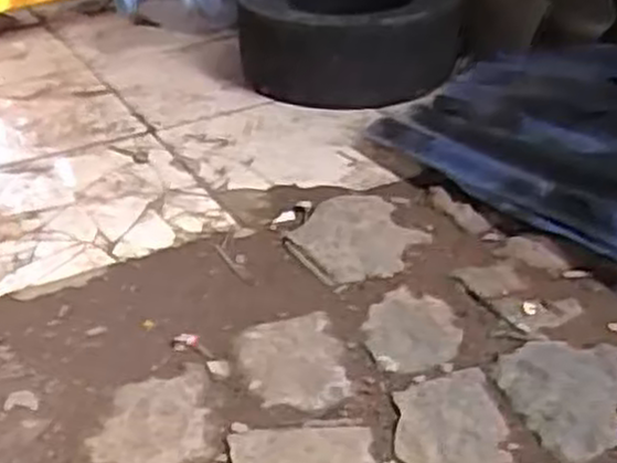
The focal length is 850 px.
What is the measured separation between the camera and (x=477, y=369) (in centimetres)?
98.8

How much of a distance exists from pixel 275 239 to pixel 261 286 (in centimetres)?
11.8

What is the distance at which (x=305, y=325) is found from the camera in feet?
3.526

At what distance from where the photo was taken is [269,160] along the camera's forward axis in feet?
4.855

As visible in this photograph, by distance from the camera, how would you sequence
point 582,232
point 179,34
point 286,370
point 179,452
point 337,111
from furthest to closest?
point 179,34 > point 337,111 > point 582,232 > point 286,370 > point 179,452

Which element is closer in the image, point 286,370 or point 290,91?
point 286,370

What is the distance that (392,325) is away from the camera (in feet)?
3.501

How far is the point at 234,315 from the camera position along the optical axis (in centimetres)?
110.0

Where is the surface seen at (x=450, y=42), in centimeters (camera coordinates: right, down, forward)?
(25.2, -33.8, 158.8)

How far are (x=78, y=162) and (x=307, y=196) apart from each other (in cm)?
43.7

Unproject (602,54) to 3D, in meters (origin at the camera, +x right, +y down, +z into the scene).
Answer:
(0.472, -0.285, 1.461)

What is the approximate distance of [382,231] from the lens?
48.38 inches

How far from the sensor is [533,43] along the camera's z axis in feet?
5.120

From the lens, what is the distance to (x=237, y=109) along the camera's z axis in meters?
1.675

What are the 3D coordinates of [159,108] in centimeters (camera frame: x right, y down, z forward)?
(-29.6, -24.2, 168.1)

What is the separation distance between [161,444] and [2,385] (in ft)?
0.739

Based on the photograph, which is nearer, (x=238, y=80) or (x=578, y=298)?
(x=578, y=298)

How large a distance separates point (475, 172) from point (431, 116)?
0.247m

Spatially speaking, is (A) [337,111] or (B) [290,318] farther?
(A) [337,111]

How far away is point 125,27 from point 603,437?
1601mm

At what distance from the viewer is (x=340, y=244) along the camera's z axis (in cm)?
119.5

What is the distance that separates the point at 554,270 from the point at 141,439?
0.574m

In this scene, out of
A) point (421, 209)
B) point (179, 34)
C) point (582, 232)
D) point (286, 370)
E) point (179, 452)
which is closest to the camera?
point (179, 452)
